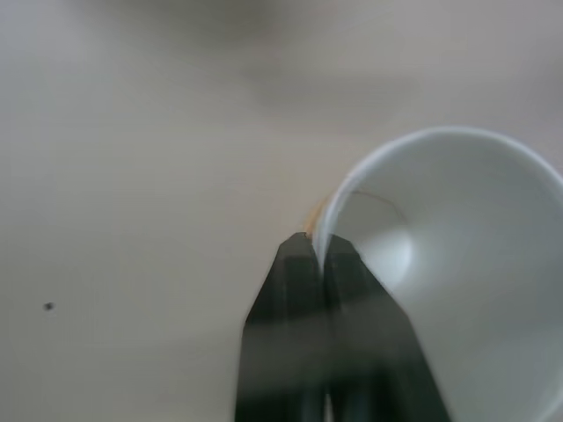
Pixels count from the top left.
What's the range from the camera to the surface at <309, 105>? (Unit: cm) The camera is 16.4cm from the surface at <309, 105>.
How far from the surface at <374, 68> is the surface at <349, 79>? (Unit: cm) Around 1.5cm.
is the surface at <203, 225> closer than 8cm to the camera No
